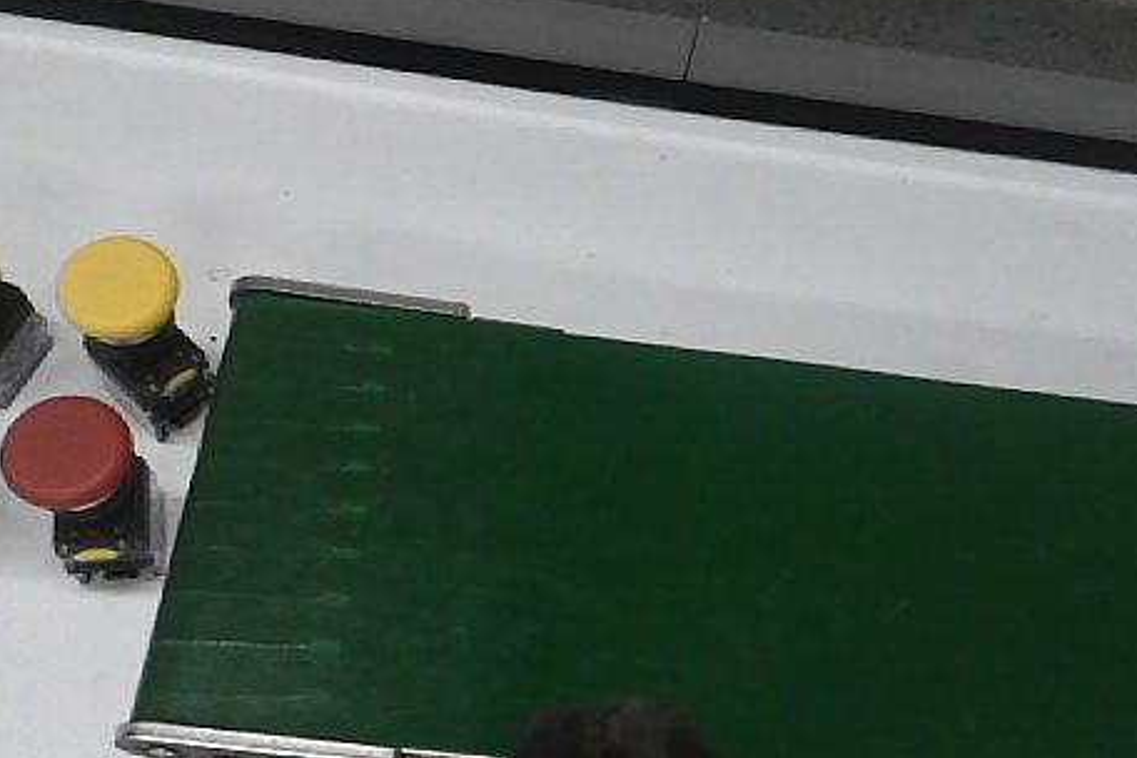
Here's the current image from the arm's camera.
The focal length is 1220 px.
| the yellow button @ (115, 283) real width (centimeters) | 3.6 |
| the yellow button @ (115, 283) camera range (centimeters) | 39.7 |
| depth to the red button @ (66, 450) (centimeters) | 37.2 |
